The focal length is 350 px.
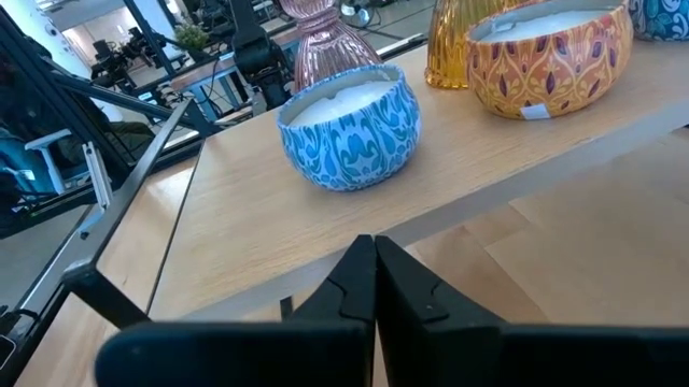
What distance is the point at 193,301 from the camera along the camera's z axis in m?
0.13

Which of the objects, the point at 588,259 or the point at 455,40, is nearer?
the point at 455,40

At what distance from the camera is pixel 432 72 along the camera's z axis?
214mm

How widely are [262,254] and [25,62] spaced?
2.327ft

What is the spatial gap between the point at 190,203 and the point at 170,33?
83.71 inches

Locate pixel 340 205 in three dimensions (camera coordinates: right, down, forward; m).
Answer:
(-0.001, 0.005, 0.145)

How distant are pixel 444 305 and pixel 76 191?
90.0 centimetres

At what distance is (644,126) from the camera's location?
0.416 ft

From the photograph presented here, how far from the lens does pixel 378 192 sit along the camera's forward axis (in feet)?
0.47

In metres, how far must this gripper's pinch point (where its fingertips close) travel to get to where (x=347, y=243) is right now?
0.02

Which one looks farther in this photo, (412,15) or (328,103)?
(412,15)

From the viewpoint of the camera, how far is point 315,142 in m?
0.13

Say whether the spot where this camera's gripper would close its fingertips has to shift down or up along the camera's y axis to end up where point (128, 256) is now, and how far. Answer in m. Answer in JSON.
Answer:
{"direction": "down", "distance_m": 0.067}

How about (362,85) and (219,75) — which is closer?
(362,85)

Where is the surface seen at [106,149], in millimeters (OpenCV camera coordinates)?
(-470, -88, 685)

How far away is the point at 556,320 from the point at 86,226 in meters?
0.70

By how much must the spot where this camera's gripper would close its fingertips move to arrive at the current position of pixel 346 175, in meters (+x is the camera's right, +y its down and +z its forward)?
(-0.010, -0.026, 0.028)

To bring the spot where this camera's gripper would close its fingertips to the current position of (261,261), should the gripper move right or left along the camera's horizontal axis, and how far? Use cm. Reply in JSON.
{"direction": "left", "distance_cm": 4.2}

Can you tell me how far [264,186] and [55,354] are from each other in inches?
14.31

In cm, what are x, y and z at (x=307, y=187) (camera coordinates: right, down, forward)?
(-1.7, -0.3, 16.7)

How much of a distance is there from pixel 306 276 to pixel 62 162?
0.82 metres

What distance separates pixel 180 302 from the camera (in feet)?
0.42

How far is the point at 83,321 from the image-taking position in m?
0.40

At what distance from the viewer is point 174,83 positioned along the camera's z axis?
1.83 m

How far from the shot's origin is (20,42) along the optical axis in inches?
22.43

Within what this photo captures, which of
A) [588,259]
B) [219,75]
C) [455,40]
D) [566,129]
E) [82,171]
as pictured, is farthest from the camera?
[219,75]

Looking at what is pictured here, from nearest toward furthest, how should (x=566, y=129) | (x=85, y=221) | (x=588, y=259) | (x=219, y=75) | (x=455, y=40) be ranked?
(x=566, y=129) < (x=455, y=40) < (x=588, y=259) < (x=85, y=221) < (x=219, y=75)
